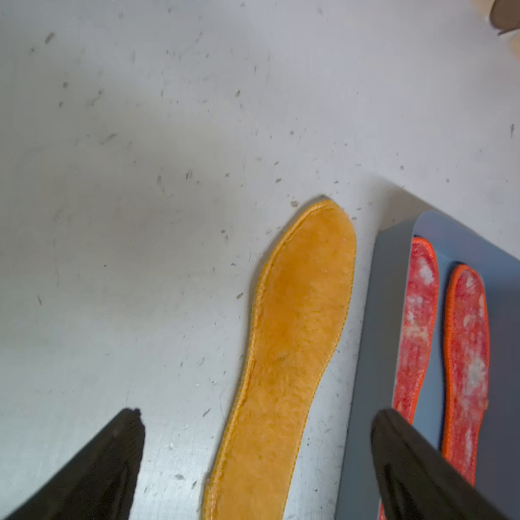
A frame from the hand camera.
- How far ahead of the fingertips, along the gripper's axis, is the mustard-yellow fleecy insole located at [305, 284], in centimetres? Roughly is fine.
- 12 centimetres
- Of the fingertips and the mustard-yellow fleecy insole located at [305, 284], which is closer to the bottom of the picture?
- The fingertips
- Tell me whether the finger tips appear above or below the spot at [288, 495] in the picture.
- Above
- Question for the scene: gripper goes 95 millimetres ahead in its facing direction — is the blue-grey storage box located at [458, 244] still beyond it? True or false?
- True
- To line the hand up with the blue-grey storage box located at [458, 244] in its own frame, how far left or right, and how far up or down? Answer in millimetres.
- 189 millimetres to the right / 25 millimetres down
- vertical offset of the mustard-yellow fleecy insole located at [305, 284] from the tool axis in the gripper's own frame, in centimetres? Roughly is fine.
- 2 centimetres down
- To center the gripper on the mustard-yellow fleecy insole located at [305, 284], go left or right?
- Right
